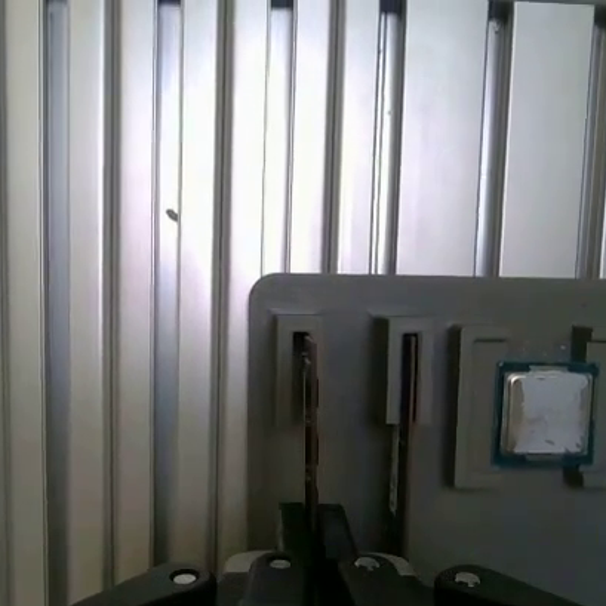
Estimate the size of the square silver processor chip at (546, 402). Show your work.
True span ~ 3.2 cm
Edge pixels: (544, 458), (549, 366)
Span in pixels = sqrt((549 - 544)**2 + (458 - 366)**2) = 92 px
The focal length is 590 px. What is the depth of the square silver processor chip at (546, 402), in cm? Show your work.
Depth = focal length * true span / span in pixels = 590 * 3.2 / 92 = 20.5 cm
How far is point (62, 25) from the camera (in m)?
0.20
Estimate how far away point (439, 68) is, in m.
0.21
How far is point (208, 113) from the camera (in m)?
0.21
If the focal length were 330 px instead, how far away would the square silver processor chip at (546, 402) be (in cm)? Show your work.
Depth = focal length * true span / span in pixels = 330 * 3.2 / 92 = 11.5 cm
